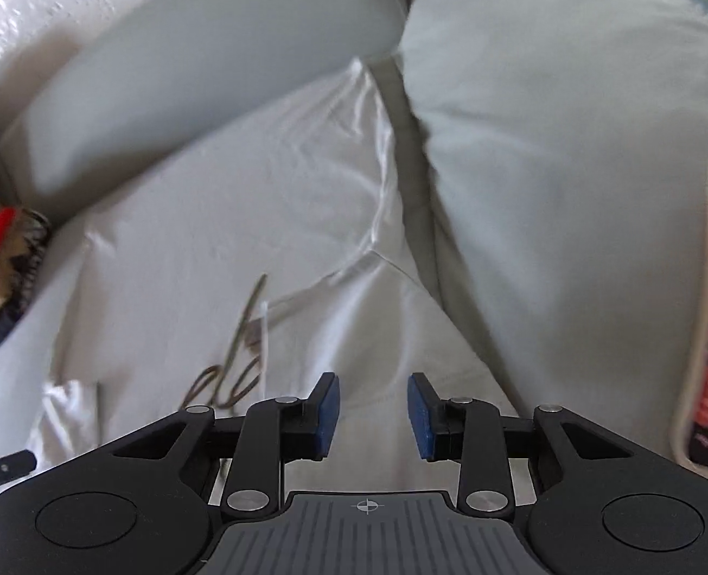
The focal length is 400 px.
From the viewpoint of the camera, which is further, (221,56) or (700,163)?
(221,56)

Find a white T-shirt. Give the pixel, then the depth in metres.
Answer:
(255, 194), 0.354 metres

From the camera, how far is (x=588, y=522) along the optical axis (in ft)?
0.153

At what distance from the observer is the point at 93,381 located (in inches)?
11.50

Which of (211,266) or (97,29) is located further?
(97,29)

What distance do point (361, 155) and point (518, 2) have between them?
19.0 cm

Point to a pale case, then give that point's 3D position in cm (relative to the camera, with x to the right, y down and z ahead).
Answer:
(699, 380), at (12.2, 3.2, 10.3)

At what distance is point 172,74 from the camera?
486 millimetres

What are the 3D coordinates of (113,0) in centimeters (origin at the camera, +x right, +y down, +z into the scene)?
(-42.9, -50.5, 48.3)

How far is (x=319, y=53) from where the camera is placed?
455 mm

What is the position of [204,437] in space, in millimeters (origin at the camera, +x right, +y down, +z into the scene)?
(-33, 32, 79)

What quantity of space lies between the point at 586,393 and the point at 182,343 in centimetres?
25.7

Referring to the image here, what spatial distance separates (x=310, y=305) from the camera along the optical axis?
23.6 centimetres

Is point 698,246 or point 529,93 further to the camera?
point 529,93

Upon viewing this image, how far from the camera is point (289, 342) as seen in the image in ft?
0.739

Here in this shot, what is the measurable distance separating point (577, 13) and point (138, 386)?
0.413 meters

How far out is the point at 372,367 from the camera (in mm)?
200

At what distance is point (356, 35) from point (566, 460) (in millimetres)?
507

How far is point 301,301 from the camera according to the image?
242 mm
